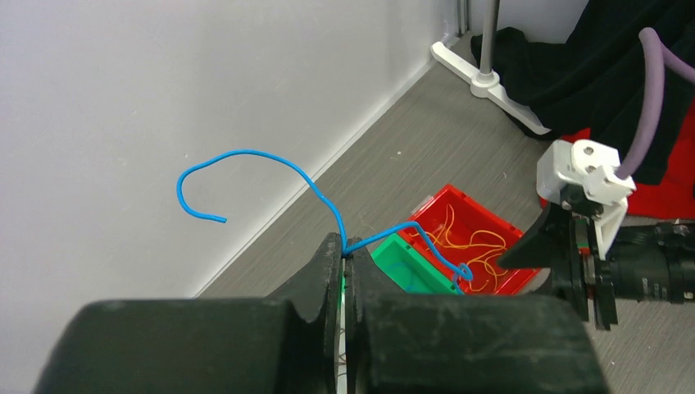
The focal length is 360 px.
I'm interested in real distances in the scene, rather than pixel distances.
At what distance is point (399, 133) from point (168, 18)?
47.4 cm

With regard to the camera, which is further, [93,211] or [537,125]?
[537,125]

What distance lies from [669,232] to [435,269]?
28.4 cm

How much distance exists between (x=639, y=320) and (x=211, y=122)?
0.677 meters

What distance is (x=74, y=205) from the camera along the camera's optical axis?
484 millimetres

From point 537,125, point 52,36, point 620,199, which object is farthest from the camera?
point 537,125

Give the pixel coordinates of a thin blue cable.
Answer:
(270, 156)

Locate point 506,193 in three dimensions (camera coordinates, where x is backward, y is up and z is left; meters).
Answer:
(-0.619, 0.010, -0.279)

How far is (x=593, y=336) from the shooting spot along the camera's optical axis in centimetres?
47.2

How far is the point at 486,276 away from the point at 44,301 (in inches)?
26.11

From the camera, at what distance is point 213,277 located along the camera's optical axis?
2.317 ft

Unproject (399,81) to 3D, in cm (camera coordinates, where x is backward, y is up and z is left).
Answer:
(-83.2, 27.6, -12.3)

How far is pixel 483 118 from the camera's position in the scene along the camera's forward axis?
0.721 metres

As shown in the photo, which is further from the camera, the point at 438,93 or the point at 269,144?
the point at 438,93

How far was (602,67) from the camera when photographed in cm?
42.2

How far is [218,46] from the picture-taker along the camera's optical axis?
517 millimetres

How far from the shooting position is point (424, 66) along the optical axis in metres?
0.855

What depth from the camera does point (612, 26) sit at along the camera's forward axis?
522 mm
